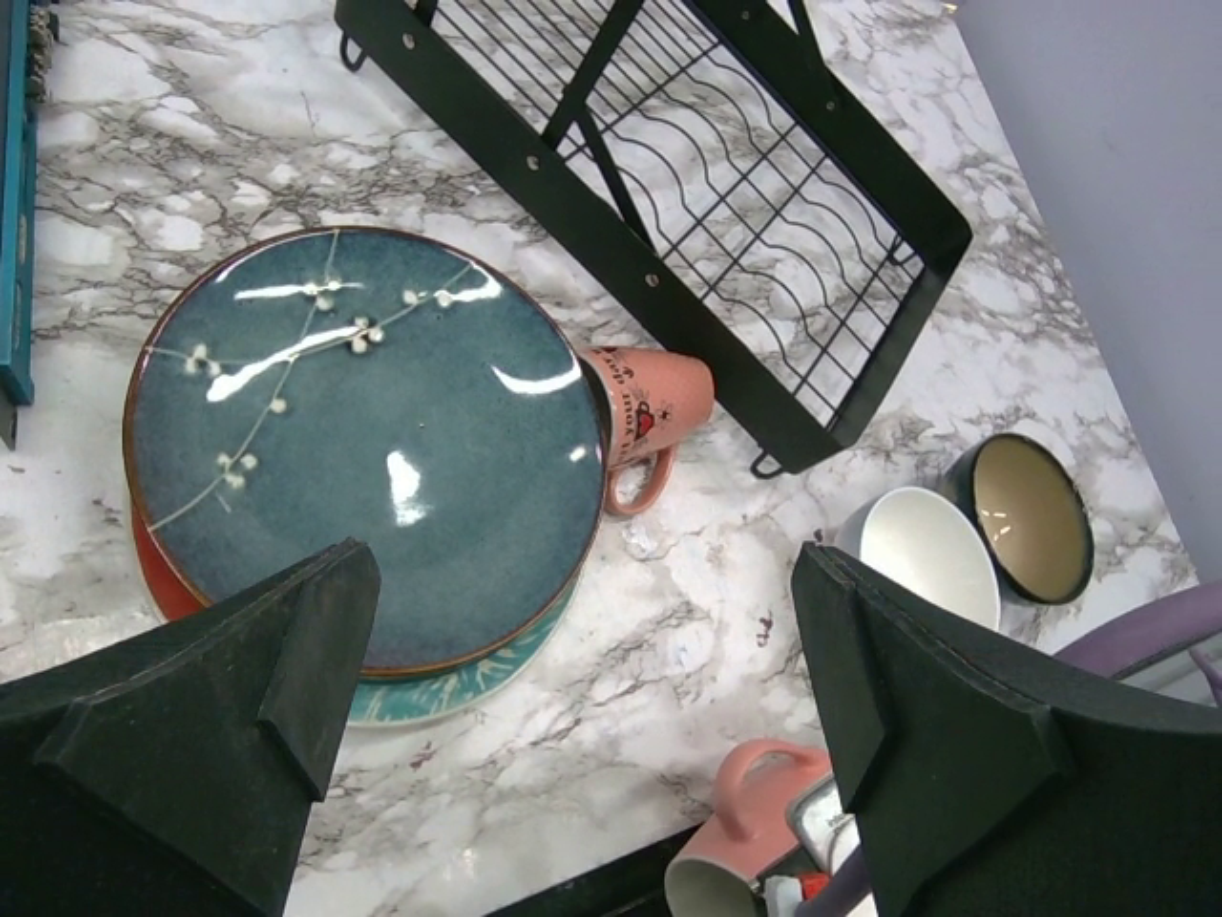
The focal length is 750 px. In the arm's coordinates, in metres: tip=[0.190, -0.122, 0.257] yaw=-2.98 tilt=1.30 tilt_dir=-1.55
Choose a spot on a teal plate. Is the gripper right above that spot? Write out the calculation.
Teal plate: pixel (384, 702)
Where the gripper would land: (392, 672)
Gap right in the picture ≈ 0.002 m
Gap up in the picture ≈ -0.010 m
Picture right, in the arm's axes = (cos(yaw), sin(yaw)) = (cos(-2.98), sin(-2.98)) = (-0.987, -0.161)
Picture up, in the arm's axes = (-sin(yaw), cos(yaw)) = (0.161, -0.987)
Move = gap right * picture right + gap up * picture up = 0.002 * (-0.987, -0.161) + (-0.010) * (0.161, -0.987) = (-0.004, 0.010) m
Target = tip + move = (0.190, -0.122) + (-0.004, 0.010) = (0.186, -0.112) m
Length of the move = sqrt((-0.004)^2 + 0.010^2) = 0.011 m
Lined up (within 0.02 m)? 0.011 < 0.02, so yes
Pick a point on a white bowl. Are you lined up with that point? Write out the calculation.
White bowl: pixel (909, 533)
Where the gripper would land: (392, 672)
Gap right in the picture ≈ 0.329 m
Gap up in the picture ≈ 0.110 m
Picture right, in the arm's axes = (cos(yaw), sin(yaw)) = (cos(-2.98), sin(-2.98)) = (-0.987, -0.161)
Picture up, in the arm's axes = (-sin(yaw), cos(yaw)) = (0.161, -0.987)
Move = gap right * picture right + gap up * picture up = 0.329 * (-0.987, -0.161) + 0.110 * (0.161, -0.987) = (-0.307, -0.162) m
Target = tip + move = (0.190, -0.122) + (-0.307, -0.162) = (-0.117, -0.284) m
Length of the move = sqrt((-0.307)^2 + (-0.162)^2) = 0.347 m
Lined up (within 0.02 m)? 0.347 >= 0.02, so no
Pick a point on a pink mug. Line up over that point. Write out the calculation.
Pink mug: pixel (659, 392)
Where the gripper would land: (392, 672)
Gap right in the picture ≈ 0.122 m
Gap up in the picture ≈ 0.152 m
Picture right, in the arm's axes = (cos(yaw), sin(yaw)) = (cos(-2.98), sin(-2.98)) = (-0.987, -0.161)
Picture up, in the arm's axes = (-sin(yaw), cos(yaw)) = (0.161, -0.987)
Move = gap right * picture right + gap up * picture up = 0.122 * (-0.987, -0.161) + 0.152 * (0.161, -0.987) = (-0.096, -0.170) m
Target = tip + move = (0.190, -0.122) + (-0.096, -0.170) = (0.094, -0.292) m
Length of the move = sqrt((-0.096)^2 + (-0.170)^2) = 0.195 m
Lined up before moving (within 0.02 m)? 0.195 >= 0.02, so no
